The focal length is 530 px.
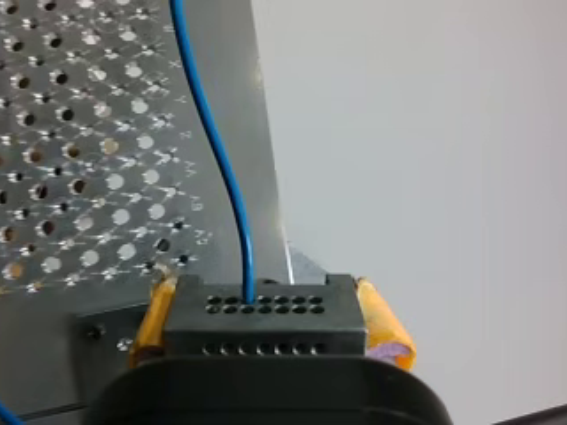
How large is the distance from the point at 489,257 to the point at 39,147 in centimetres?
29.2

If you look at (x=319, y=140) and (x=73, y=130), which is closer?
(x=73, y=130)

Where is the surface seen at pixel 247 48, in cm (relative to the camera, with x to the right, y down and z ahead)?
(-2.1, -9.6, 31.5)

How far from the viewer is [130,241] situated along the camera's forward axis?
11.65 inches

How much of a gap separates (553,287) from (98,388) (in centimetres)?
30.8

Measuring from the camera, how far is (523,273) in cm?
37.6

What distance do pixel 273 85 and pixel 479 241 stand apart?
0.567 feet

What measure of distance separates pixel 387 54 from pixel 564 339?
0.23 metres

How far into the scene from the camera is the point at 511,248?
1.224 feet

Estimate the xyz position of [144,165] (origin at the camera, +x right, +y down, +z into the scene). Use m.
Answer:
(-0.079, -0.027, 0.299)

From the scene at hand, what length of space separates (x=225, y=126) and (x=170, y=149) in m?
0.04

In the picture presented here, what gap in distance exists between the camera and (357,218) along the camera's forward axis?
0.34m

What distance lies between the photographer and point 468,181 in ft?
1.19

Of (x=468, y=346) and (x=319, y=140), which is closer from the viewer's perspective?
(x=319, y=140)

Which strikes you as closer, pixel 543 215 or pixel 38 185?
pixel 38 185

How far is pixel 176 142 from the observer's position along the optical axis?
30.3 cm

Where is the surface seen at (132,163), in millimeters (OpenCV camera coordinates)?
(-85, -27, 297)

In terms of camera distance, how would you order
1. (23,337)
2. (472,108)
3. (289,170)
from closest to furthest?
(23,337)
(289,170)
(472,108)

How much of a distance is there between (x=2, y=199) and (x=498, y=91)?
0.32 meters

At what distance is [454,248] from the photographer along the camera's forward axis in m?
0.36

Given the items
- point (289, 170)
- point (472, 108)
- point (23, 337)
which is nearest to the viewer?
point (23, 337)

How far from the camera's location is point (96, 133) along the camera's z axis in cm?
29.3

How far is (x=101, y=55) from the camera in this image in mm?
294
